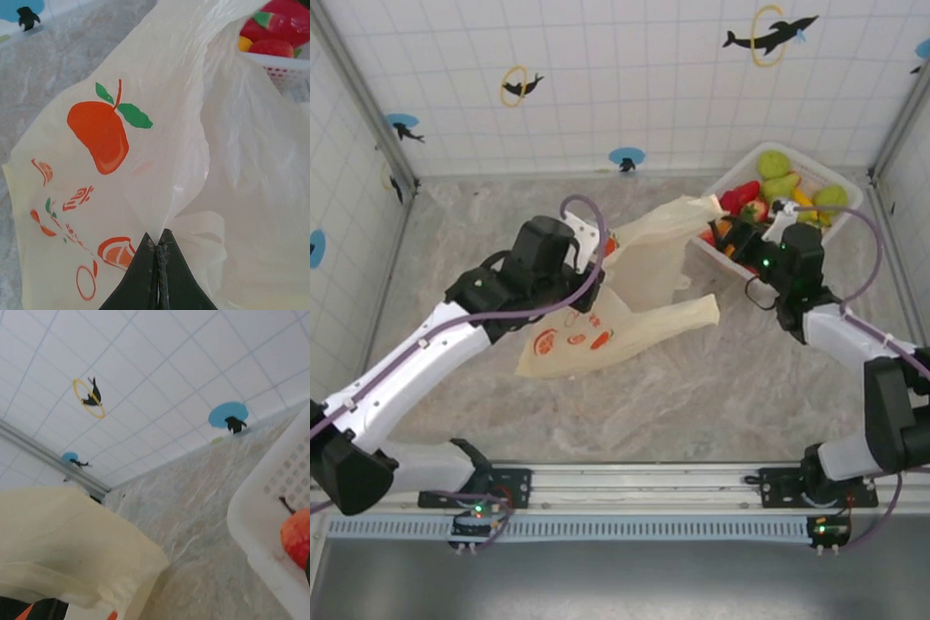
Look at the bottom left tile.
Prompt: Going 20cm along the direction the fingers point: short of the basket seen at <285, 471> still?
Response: no

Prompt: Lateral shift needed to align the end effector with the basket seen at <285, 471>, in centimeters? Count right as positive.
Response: 9.5

